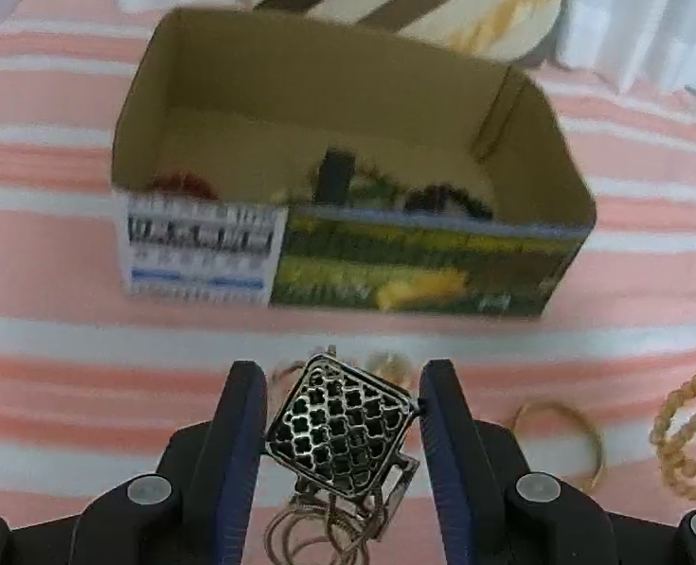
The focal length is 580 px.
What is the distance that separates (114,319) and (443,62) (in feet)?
1.021

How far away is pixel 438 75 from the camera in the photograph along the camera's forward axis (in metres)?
0.443

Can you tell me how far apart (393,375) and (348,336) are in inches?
1.39

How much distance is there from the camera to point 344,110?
0.460 meters

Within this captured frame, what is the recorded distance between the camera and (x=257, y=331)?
326mm

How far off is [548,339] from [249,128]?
0.905 feet

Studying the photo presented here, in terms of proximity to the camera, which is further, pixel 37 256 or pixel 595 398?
pixel 595 398

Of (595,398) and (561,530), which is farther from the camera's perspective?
(595,398)

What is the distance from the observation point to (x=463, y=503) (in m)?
0.079

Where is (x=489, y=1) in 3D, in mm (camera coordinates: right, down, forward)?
(160, -311, 587)

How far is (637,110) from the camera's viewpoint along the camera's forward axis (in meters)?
0.688

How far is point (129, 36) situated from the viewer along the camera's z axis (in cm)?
51.6

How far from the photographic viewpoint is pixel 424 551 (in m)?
0.260

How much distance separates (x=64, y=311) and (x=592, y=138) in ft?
1.793

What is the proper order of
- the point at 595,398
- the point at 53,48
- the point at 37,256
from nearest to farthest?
the point at 37,256
the point at 595,398
the point at 53,48

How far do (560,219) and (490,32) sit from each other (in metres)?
0.345

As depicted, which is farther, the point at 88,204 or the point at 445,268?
the point at 88,204

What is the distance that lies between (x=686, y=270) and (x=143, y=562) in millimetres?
523

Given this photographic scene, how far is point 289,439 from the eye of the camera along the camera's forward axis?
0.116 metres

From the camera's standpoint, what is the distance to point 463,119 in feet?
1.568

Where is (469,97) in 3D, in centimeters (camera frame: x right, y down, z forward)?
(10.2, -15.2, 46.3)

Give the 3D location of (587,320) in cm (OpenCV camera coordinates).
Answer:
(17.1, 3.0, 39.4)

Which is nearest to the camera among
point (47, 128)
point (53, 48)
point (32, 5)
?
point (47, 128)
